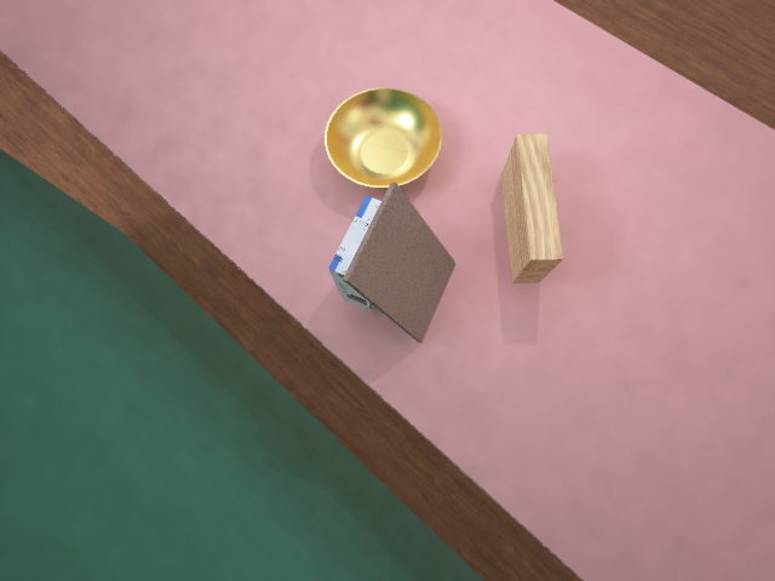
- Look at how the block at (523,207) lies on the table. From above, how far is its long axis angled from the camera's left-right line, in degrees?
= 90
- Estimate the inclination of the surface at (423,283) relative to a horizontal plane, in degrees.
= 60
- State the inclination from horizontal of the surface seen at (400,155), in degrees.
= 0
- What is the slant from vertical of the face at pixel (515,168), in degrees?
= 1
